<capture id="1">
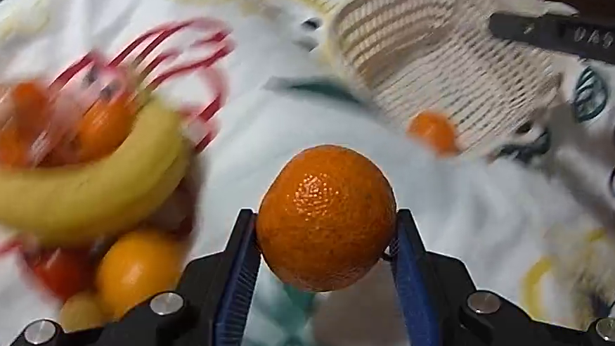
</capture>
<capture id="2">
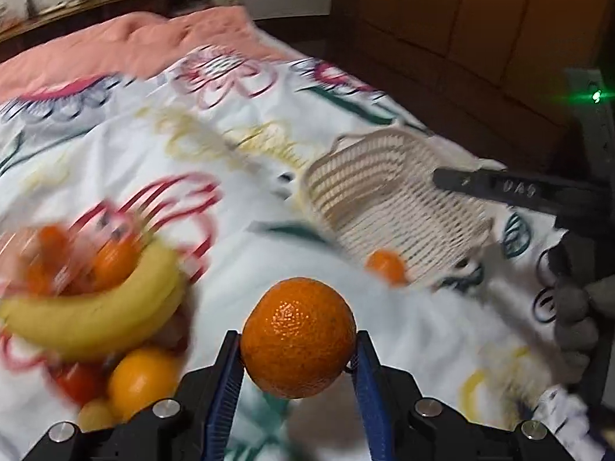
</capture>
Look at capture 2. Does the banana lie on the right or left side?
left
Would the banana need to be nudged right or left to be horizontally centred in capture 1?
right
